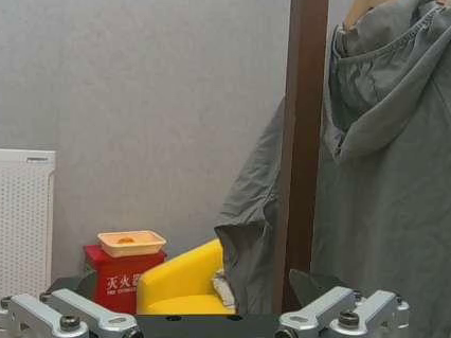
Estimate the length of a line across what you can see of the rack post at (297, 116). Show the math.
Physical span ≈ 4.5 cm
Endpoints: (285, 116), (320, 118)
Span in the image = √((320 - 285)² + (118 - 116)²) = 35 px
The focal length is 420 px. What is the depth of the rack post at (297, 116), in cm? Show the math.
Depth = focal length × physical span / span in the image = 420 × 4.5 / 35 = 54.0 cm
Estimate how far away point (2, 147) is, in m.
1.782
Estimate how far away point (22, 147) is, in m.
1.828
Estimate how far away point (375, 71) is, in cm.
47.8
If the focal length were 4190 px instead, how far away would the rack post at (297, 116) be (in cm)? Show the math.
Depth = focal length × physical span / span in the image = 4190 × 4.5 / 35 = 538.7 cm
